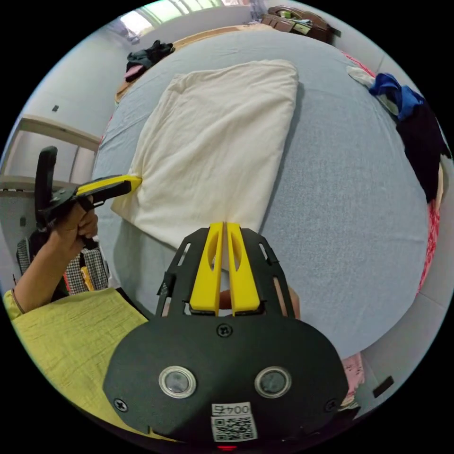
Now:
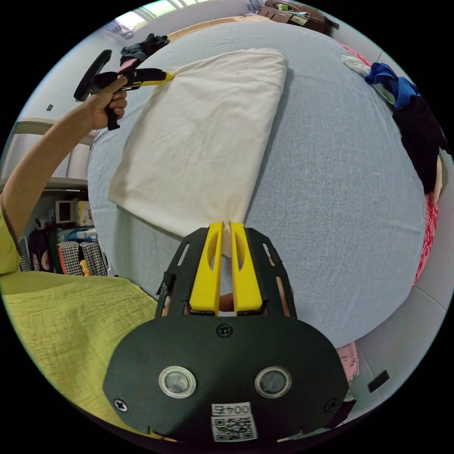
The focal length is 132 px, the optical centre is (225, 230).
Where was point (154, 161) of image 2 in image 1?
[163, 175]
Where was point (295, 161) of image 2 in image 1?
[307, 179]
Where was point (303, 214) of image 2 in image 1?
[315, 232]
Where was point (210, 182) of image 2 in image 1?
[223, 200]
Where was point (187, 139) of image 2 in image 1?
[198, 154]
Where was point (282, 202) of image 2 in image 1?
[295, 221]
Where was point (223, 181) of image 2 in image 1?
[236, 200]
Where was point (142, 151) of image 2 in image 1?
[150, 164]
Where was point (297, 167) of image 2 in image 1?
[309, 186]
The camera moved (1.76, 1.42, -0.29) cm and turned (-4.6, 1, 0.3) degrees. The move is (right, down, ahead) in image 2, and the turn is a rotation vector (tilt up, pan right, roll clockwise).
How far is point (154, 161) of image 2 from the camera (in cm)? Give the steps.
Match in image 1: (163, 175)
Lens distortion: too large to triangulate
Depth: about 24.9 cm
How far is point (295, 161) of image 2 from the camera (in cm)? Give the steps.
Match in image 1: (307, 179)
Lens distortion: too large to triangulate
Depth: about 18.2 cm
